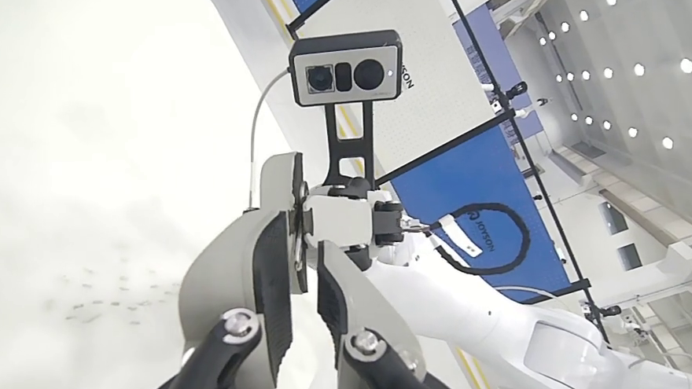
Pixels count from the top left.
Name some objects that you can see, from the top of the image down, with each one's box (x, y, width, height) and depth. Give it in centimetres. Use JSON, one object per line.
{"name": "black and silver camera", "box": [289, 30, 114, 76], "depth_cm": 22.2}
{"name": "blue partition panel", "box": [392, 129, 177, 163], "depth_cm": 274.1}

